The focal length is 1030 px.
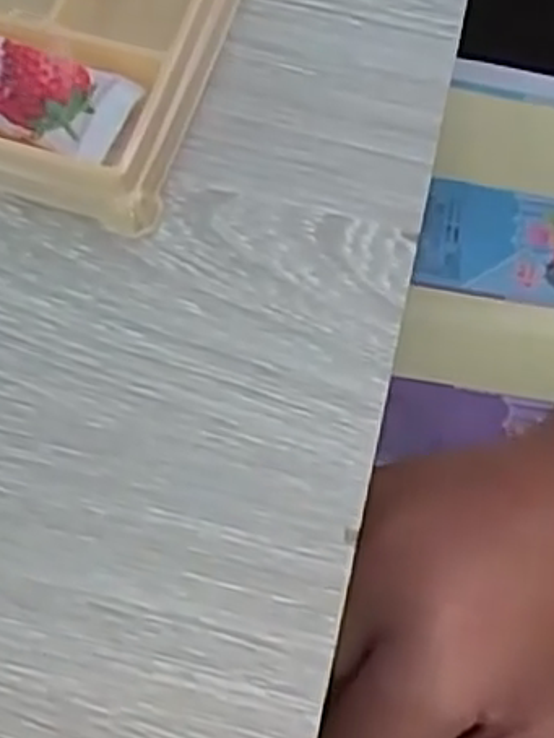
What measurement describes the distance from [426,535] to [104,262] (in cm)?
9.9

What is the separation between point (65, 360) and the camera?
0.228 m

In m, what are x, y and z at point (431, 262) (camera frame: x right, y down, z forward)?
(0.056, -0.039, 0.373)

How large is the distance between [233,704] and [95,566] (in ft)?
0.124

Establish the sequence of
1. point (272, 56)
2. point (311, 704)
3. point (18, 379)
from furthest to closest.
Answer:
1. point (272, 56)
2. point (18, 379)
3. point (311, 704)

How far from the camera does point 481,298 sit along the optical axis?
0.369 m

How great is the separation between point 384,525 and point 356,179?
0.085 meters

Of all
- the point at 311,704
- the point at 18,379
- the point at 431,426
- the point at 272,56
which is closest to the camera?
the point at 311,704

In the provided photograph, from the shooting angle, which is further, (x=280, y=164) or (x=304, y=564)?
(x=280, y=164)

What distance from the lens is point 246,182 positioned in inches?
9.56

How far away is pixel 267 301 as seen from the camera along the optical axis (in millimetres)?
233

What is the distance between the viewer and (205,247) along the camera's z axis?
0.778ft

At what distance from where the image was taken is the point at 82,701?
0.206 metres

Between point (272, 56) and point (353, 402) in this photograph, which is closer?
point (353, 402)

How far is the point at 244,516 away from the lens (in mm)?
217

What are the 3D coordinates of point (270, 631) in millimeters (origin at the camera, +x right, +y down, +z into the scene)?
(-1, 51, 210)

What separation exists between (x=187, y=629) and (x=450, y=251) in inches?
8.09

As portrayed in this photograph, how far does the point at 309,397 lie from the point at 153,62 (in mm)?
88

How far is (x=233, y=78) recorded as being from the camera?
25.3cm

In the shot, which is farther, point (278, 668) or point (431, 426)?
point (431, 426)

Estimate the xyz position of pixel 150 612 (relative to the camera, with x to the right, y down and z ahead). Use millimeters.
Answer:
(-25, 48, 211)

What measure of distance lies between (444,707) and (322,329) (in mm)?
85

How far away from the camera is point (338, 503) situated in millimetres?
218
